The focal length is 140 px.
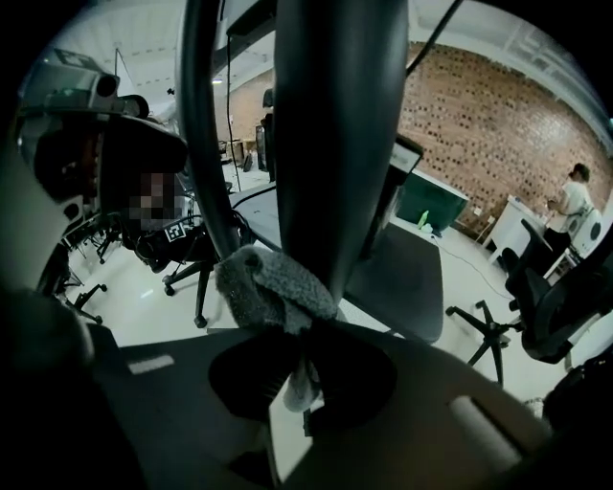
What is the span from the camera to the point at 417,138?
1.457 meters

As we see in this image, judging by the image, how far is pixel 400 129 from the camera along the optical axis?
5.064 ft

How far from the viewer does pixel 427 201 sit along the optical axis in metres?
1.337

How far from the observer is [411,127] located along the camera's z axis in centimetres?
143.0

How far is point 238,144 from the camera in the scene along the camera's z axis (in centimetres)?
320.6

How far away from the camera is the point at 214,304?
71.0cm

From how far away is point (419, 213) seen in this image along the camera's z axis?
1480 millimetres

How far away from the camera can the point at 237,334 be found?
0.069 meters

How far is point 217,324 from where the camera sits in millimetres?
631
